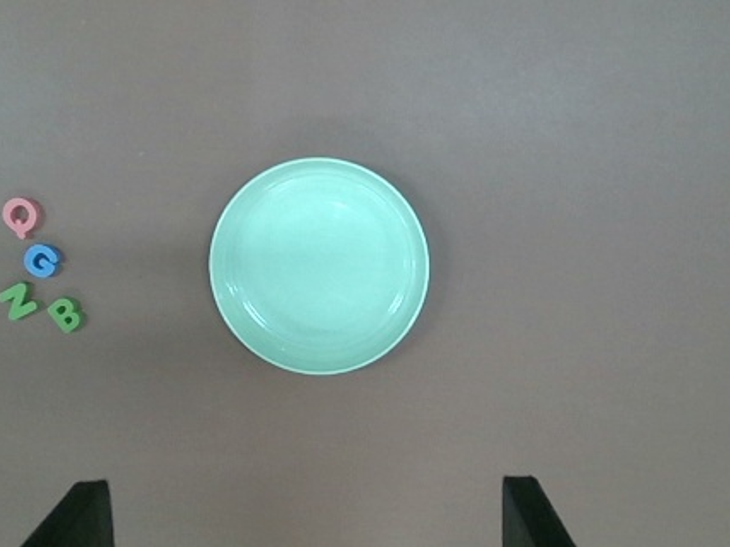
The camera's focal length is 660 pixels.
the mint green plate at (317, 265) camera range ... 61.6 cm
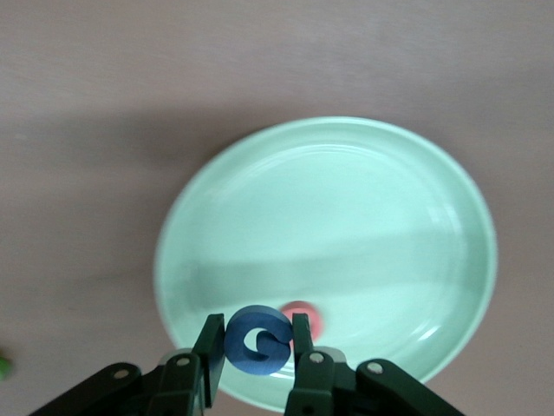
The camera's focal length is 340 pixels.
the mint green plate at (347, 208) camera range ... 20.3 cm
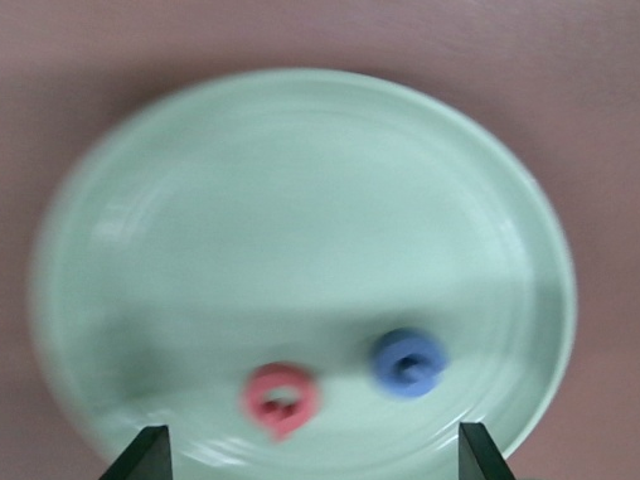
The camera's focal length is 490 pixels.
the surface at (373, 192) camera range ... 18.2 cm
